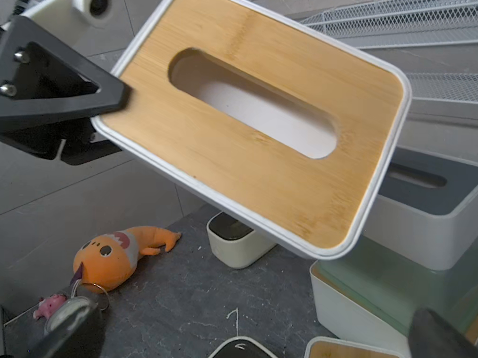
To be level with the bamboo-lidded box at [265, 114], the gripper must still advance 13 centimetres.
